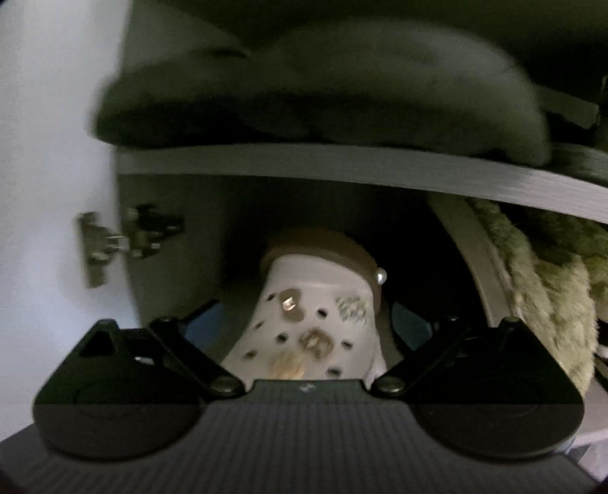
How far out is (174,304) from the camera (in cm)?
21.0

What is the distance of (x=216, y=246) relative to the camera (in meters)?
0.245

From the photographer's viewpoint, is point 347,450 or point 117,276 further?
point 117,276

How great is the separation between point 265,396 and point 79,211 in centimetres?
15.6

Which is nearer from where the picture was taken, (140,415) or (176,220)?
(140,415)

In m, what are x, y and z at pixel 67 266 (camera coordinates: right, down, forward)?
(-0.146, 0.015, 0.123)

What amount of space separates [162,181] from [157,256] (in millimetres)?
56

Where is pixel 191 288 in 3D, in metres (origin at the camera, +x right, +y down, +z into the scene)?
(-0.101, 0.041, 0.225)

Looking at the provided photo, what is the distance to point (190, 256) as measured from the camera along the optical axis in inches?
8.69

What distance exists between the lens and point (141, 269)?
0.178 meters

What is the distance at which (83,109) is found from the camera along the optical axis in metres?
0.111

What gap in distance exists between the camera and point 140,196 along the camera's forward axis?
0.167 m

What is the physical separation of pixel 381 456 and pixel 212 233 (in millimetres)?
228

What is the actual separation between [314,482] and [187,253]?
212mm

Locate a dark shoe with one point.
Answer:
[323, 95]

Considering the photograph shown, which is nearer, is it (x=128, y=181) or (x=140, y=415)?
(x=140, y=415)

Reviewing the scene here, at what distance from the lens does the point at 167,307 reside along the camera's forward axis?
0.204 metres

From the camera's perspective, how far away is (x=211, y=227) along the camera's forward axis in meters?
0.235

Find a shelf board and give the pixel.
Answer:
(342, 163)
